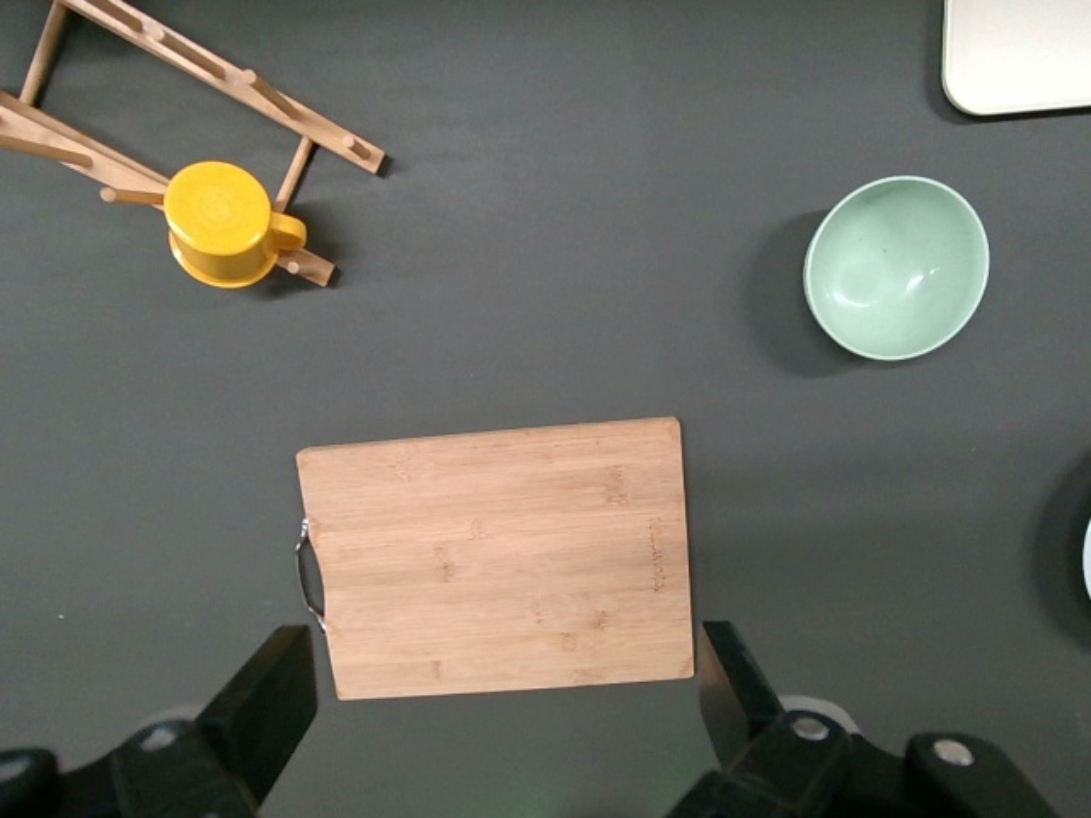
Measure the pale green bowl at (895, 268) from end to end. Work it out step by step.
Real size ~ 13.1 cm
Edge pixels: (836, 207), (959, 329)
Apparent size = sqrt((959 - 836)**2 + (329 - 207)**2) = 173 px
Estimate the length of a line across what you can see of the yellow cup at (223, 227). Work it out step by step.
Real size ~ 9.1 cm
Edge pixels: (172, 178), (268, 270)
Apparent size = sqrt((268 - 172)**2 + (270 - 178)**2) = 133 px
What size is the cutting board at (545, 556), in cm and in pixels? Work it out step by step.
Real size ~ 32.3 cm
Edge pixels: (323, 574), (686, 546)
Apparent size = sqrt((686 - 323)**2 + (574 - 546)**2) = 364 px
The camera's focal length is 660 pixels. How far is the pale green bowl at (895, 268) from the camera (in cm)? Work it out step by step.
Depth = focal length * real size / apparent size = 660 * 13.1 / 173 = 50.0 cm
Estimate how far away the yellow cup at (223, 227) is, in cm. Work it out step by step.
Depth = focal length * real size / apparent size = 660 * 9.1 / 133 = 45.2 cm
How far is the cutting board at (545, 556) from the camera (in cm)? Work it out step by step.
Depth = focal length * real size / apparent size = 660 * 32.3 / 364 = 58.6 cm
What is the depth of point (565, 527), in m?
0.57
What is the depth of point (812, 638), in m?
0.59
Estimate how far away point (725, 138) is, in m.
0.53
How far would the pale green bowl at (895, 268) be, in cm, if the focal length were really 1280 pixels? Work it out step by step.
Depth = focal length * real size / apparent size = 1280 * 13.1 / 173 = 96.9 cm
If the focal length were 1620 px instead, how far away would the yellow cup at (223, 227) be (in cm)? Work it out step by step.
Depth = focal length * real size / apparent size = 1620 * 9.1 / 133 = 110.8 cm
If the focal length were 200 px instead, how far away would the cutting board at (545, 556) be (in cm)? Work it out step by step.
Depth = focal length * real size / apparent size = 200 * 32.3 / 364 = 17.7 cm
